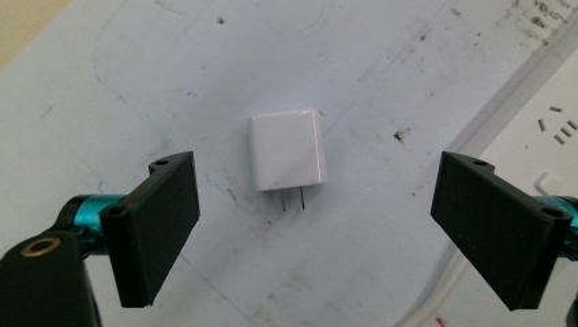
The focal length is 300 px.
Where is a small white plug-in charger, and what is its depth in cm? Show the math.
Pixel: (286, 150)
Endpoints: (252, 163), (324, 156)
Span in pixels = √((324 - 252)² + (163 - 156)²) = 72 px
Physical span ≈ 4.5 cm
Distance from the camera = focal length × physical span / span in pixels = 300 × 4.5 / 72 = 18.8 cm
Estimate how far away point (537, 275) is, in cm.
6.6
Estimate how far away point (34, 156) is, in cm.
21.1
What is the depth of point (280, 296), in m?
0.208
